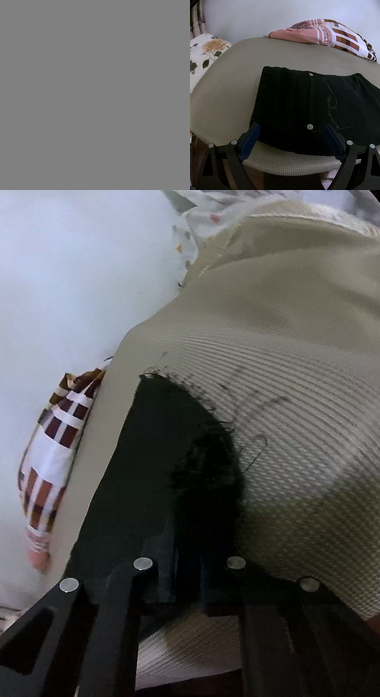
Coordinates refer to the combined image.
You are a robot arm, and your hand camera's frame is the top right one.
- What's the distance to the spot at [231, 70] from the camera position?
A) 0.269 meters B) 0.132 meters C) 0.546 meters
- A) 0.269 meters
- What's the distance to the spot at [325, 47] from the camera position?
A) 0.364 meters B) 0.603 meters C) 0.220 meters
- A) 0.364 meters
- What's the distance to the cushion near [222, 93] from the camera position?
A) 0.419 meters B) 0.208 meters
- B) 0.208 meters
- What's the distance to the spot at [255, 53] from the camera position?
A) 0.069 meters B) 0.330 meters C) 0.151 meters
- B) 0.330 meters
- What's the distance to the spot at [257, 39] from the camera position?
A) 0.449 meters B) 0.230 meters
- A) 0.449 meters
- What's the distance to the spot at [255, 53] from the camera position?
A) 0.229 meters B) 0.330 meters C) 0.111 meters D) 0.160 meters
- B) 0.330 meters
